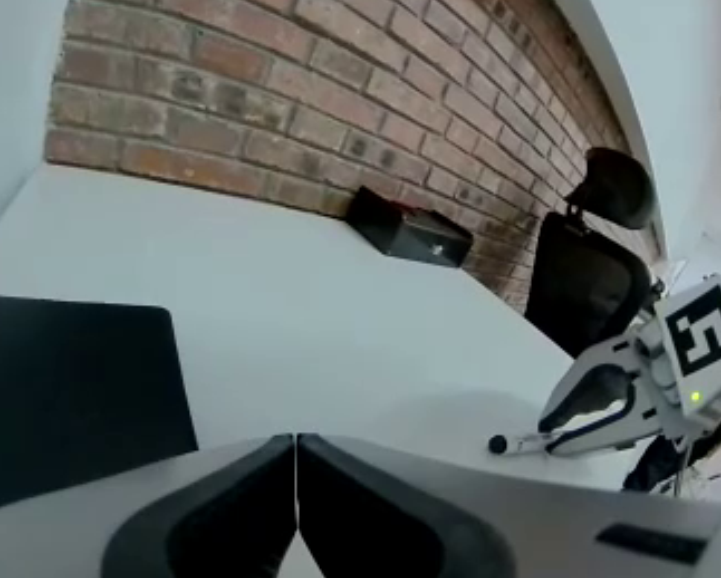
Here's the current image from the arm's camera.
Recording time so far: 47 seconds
**From where this photo was taken, how far away is the surface at (110, 436) (m)? Answer in a sentence.**
From the viewpoint of this photo, the surface at (110, 436) is 0.121 metres away.

**What's the distance to the surface at (289, 166) from the camera position (m)? Answer in a sentence.**
The z-distance from the camera to the surface at (289, 166) is 0.551 metres.

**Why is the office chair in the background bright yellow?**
The office chair isn't yellow; it is black.

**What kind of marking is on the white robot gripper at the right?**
It has a black-and-white square pattern that looks like a fiducial marker.

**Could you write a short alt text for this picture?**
A wrist-camera view of a white table by a brick wall, with another robot gripper at the right touching a marker pen.

**Okay, the surface at (322, 289) versus the point at (27, 407): which one's closer to the camera? Answer in a sentence.**
Of the surface at (322, 289) and the point at (27, 407), nearest the camera position is the point at (27, 407).

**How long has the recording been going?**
The recording has been going for 47 seconds.

**i need the depth for the surface at (246, 215)
In m, please. Answer in a sentence.**
The image puts the surface at (246, 215) at a depth of 0.474 metres.

